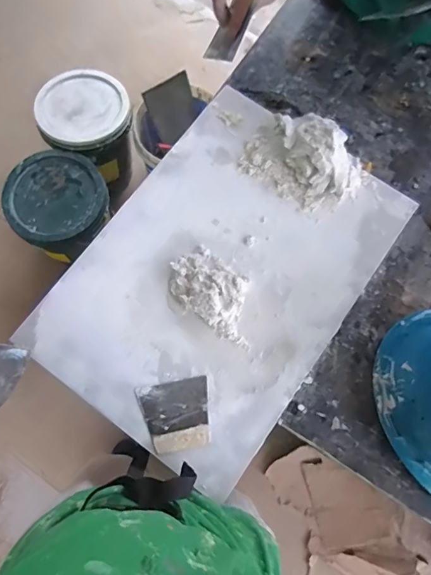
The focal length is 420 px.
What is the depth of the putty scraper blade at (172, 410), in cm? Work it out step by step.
Endpoints: (137, 401), (207, 386)
True size ~ 10.9 cm
Apparent size = sqrt((207 - 137)**2 + (401 - 386)**2) = 72 px
Depth = focal length * true size / apparent size = 420 * 10.9 / 72 = 63.6 cm
